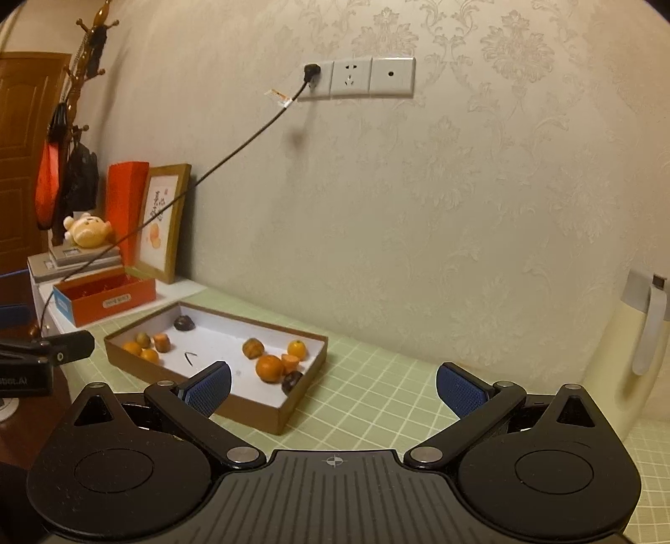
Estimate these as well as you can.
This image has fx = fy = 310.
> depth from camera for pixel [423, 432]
About 38.2 cm.
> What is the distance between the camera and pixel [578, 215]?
About 40.2 cm.
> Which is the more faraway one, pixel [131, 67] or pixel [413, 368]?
Pixel [131, 67].
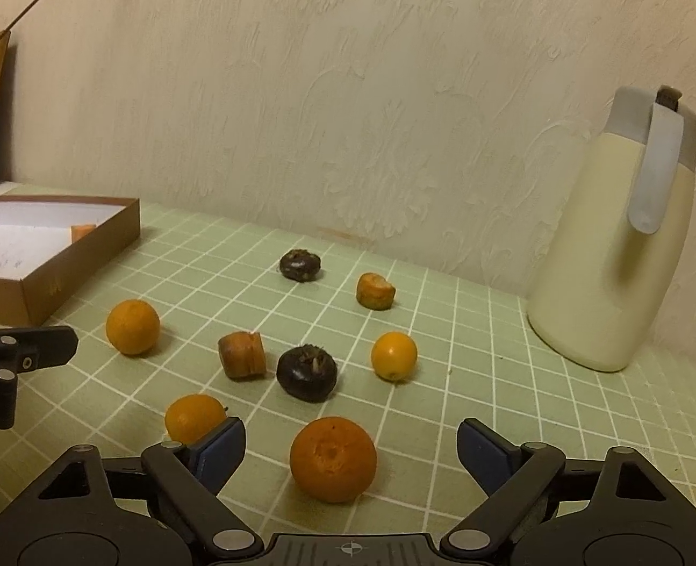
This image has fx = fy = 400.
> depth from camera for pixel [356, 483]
About 17.2 cm.
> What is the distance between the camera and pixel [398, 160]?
About 45.8 cm.
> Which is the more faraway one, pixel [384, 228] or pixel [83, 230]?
Pixel [384, 228].
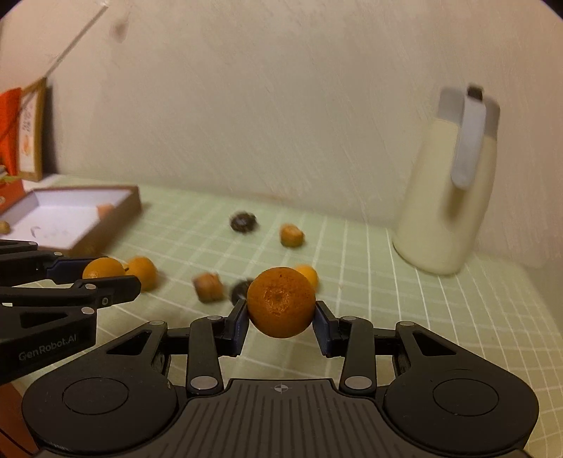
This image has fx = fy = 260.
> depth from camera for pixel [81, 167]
About 59.4 cm.
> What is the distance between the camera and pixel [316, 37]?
About 34.4 cm.
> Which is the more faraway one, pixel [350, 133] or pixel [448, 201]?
Pixel [350, 133].
